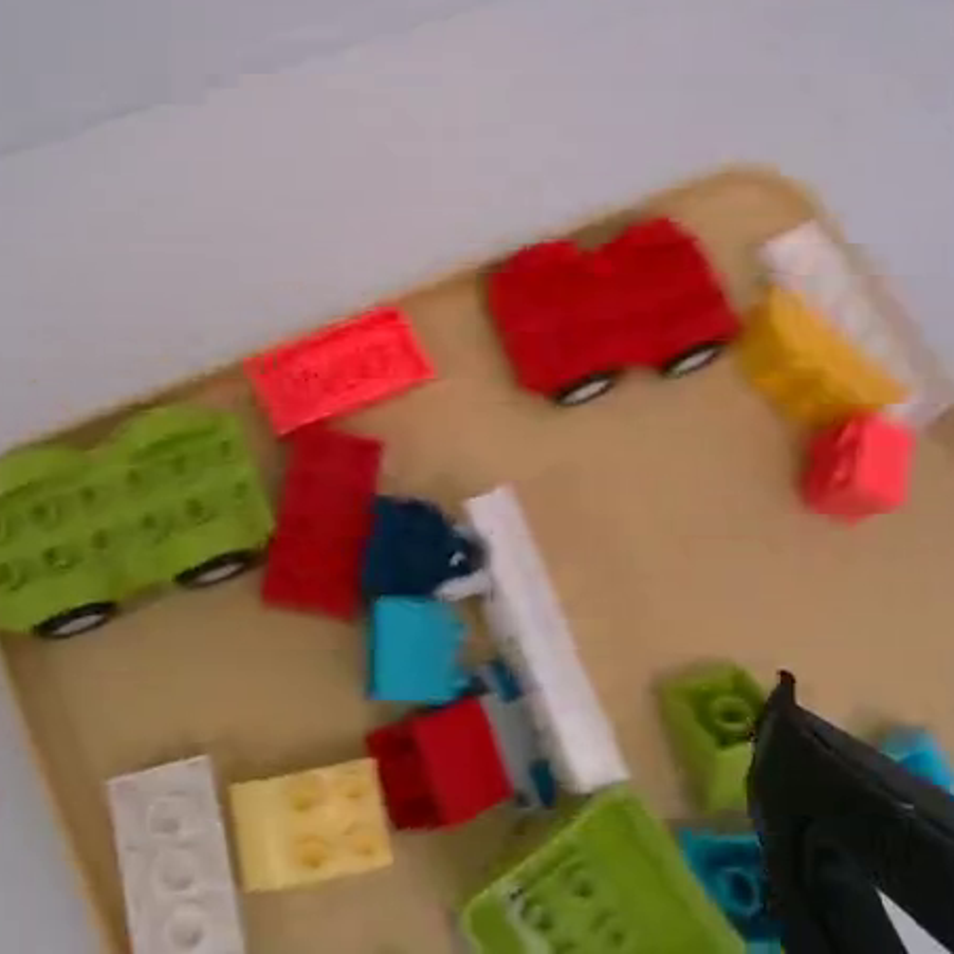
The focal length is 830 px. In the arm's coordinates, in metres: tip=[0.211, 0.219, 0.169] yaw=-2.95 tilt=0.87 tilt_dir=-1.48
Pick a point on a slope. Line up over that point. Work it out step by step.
Slope: pixel (817, 362)
Going straight down, the gripper lands at: (296, 791)
Offset right in the image ≈ 0.199 m
Offset up in the image ≈ 0.152 m
Image right, in the arm's axes = (cos(yaw), sin(yaw)) = (cos(-2.95), sin(-2.95)) = (-0.982, -0.190)
Image up, in the arm's axes = (-sin(yaw), cos(yaw)) = (0.190, -0.982)
Move = offset right × image right + offset up × image up = 0.199 × (-0.982, -0.190) + 0.152 × (0.190, -0.982) = (-0.167, -0.187) m
Target = tip + move = (0.211, 0.219) + (-0.167, -0.187) = (0.044, 0.032) m
Distance to move = √((-0.167)² + (-0.187)²) = 0.251 m
Already lined up (within 0.02 m)? 0.251 ≥ 0.02, so no
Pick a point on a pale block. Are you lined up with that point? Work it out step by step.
Pale block: pixel (314, 823)
Going straight down, the gripper lands at: (296, 791)
Offset right in the image ≈ 0.005 m
Offset up in the image ≈ -0.010 m
Image right, in the arm's axes = (cos(yaw), sin(yaw)) = (cos(-2.95), sin(-2.95)) = (-0.982, -0.190)
Image up, in the arm's axes = (-sin(yaw), cos(yaw)) = (0.190, -0.982)
Move = offset right × image right + offset up × image up = 0.005 × (-0.982, -0.190) + (-0.010) × (0.190, -0.982) = (-0.007, 0.009) m
Target = tip + move = (0.211, 0.219) + (-0.007, 0.009) = (0.204, 0.228) m
Distance to move = √((-0.007)² + 0.009²) = 0.011 m
Lined up (within 0.02 m)? 0.011 < 0.02, so yes
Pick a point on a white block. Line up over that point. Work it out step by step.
White block: pixel (174, 870)
Going straight down, the gripper lands at: (296, 791)
Offset right in the image ≈ -0.037 m
Offset up in the image ≈ -0.023 m
Image right, in the arm's axes = (cos(yaw), sin(yaw)) = (cos(-2.95), sin(-2.95)) = (-0.982, -0.190)
Image up, in the arm's axes = (-sin(yaw), cos(yaw)) = (0.190, -0.982)
Move = offset right × image right + offset up × image up = -0.037 × (-0.982, -0.190) + (-0.023) × (0.190, -0.982) = (0.032, 0.030) m
Target = tip + move = (0.211, 0.219) + (0.032, 0.030) = (0.243, 0.249) m
Distance to move = √(0.032² + 0.030²) = 0.044 m
Already lined up (within 0.02 m)? 0.044 ≥ 0.02, so no
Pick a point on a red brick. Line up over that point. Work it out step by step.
Red brick: pixel (441, 760)
Going straight down, the gripper lands at: (296, 791)
Offset right in the image ≈ 0.044 m
Offset up in the image ≈ 0.009 m
Image right, in the arm's axes = (cos(yaw), sin(yaw)) = (cos(-2.95), sin(-2.95)) = (-0.982, -0.190)
Image up, in the arm's axes = (-sin(yaw), cos(yaw)) = (0.190, -0.982)
Move = offset right × image right + offset up × image up = 0.044 × (-0.982, -0.190) + 0.009 × (0.190, -0.982) = (-0.041, -0.017) m
Target = tip + move = (0.211, 0.219) + (-0.041, -0.017) = (0.170, 0.202) m
Distance to move = √((-0.041)² + (-0.017)²) = 0.044 m
Already lined up (within 0.02 m)? 0.044 ≥ 0.02, so no
